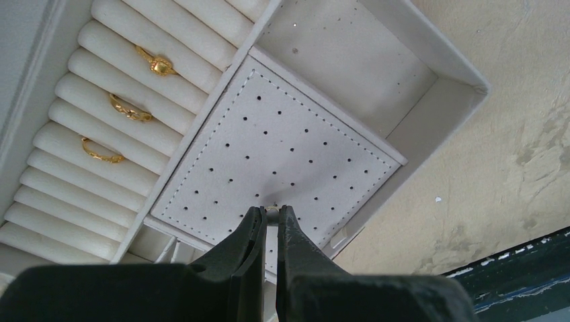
1. Is the spot at pixel 54,232 nearer than 40 cm to the camera or not? (yes/no)
yes
2. whats closer to the camera the spot at pixel 437,217 or the spot at pixel 212,273
The spot at pixel 212,273, by the look of it.
3. What's the camera's distance to the spot at pixel 459,147? Roughly is fine.
Looks like 24 cm.
4. Can you tell me which is farther away, the spot at pixel 327,19 or the spot at pixel 19,60?
The spot at pixel 327,19 sits farther back.
5. In this photo, does the spot at pixel 218,45 lie less than 20 cm from the point the shot was taken from? (yes/no)
yes
6. how far the spot at pixel 54,232 from the spot at pixel 437,217
Roughly is fine.
They're about 29 cm apart.
